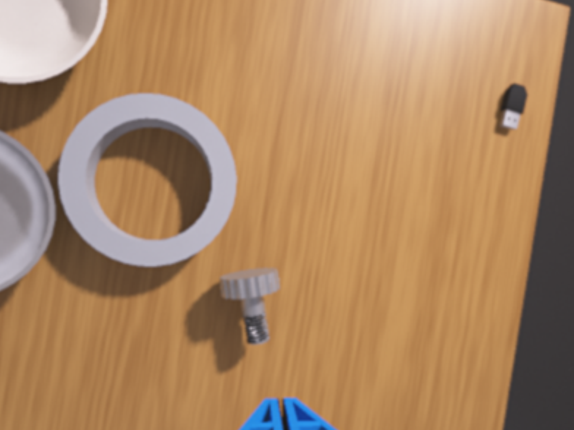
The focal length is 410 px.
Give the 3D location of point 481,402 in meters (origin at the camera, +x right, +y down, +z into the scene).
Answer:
(0.151, 0.147, 0.327)

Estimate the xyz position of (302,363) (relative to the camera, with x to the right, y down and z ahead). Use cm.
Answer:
(1.1, 10.7, 29.4)

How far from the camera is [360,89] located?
0.31m

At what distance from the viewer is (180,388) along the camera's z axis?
10.80 inches

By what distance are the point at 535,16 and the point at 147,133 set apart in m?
0.31

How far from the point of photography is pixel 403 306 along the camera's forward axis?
31.3 centimetres

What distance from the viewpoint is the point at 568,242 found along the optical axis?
1.27m

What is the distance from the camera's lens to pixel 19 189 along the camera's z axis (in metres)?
0.25

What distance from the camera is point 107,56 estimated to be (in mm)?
267

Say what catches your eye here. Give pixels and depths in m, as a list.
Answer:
- bolt (252, 299): 0.260 m
- plug (513, 106): 0.327 m

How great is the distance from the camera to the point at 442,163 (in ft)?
1.06

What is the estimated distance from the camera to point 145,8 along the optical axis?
27.3cm

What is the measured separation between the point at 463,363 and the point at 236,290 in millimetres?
195
